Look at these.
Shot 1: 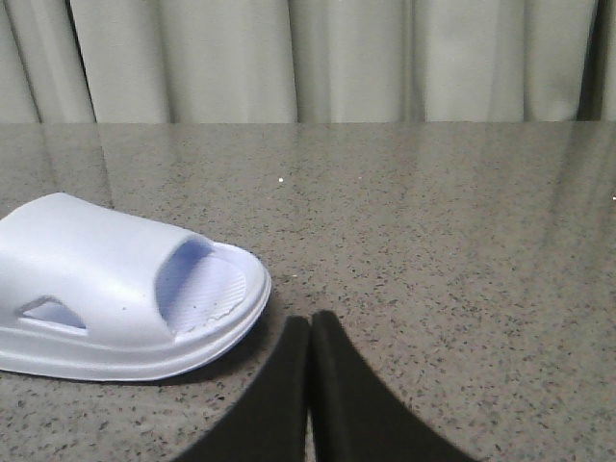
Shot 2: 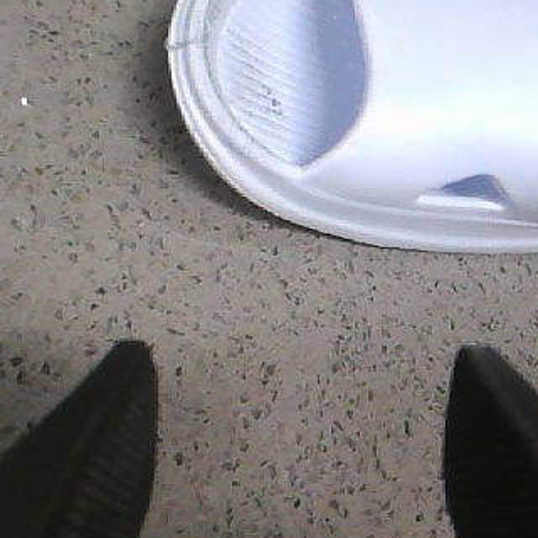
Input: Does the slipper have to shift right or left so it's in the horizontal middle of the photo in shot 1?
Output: right
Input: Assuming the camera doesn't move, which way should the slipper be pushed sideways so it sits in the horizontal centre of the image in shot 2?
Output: left
